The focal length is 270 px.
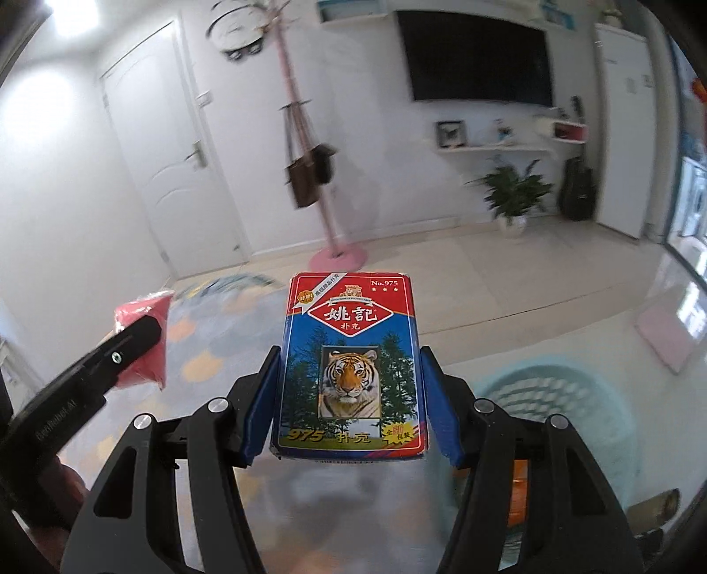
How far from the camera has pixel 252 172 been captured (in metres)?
1.564

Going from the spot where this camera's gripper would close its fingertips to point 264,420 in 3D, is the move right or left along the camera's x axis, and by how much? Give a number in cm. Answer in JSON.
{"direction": "left", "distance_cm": 3.2}

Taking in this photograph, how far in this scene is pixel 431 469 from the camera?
0.168 metres

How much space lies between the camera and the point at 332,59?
1143 millimetres

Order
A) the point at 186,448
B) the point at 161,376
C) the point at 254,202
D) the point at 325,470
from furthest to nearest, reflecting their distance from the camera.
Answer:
the point at 254,202
the point at 325,470
the point at 161,376
the point at 186,448

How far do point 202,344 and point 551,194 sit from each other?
2.341 meters

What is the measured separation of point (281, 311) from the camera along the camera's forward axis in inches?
12.87

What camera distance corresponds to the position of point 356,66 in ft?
3.855

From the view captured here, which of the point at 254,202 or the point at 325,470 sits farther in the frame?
the point at 254,202

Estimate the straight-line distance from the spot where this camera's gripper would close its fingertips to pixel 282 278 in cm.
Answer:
166.4

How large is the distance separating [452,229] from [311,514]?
1.896 meters

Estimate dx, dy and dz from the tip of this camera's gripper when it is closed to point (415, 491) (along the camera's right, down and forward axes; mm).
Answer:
(44, 113, 25)

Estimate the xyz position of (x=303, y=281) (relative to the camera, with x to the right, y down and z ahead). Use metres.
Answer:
(-0.023, -0.003, 0.126)

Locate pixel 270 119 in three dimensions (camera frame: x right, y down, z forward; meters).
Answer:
(-0.497, -1.007, 1.359)

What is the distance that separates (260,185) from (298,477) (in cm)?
175.8

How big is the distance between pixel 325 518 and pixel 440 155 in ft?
5.888

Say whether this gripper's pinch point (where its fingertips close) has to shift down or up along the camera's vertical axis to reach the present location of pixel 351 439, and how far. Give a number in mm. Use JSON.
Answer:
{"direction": "down", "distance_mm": 18}

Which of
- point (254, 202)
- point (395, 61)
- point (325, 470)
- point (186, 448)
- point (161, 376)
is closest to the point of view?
point (186, 448)

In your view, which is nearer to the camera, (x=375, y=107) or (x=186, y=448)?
(x=186, y=448)

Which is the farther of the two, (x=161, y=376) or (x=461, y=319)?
(x=461, y=319)

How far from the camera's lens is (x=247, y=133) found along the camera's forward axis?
140.1 centimetres

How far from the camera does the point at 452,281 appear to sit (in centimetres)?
139.7

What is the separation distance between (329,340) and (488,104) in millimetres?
1874

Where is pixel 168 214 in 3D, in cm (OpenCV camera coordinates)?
(-142.7, -56.1, 169.6)

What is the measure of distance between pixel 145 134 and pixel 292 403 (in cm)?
219.8

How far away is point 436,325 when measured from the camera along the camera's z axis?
3.923 feet

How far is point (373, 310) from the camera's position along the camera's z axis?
0.389 feet
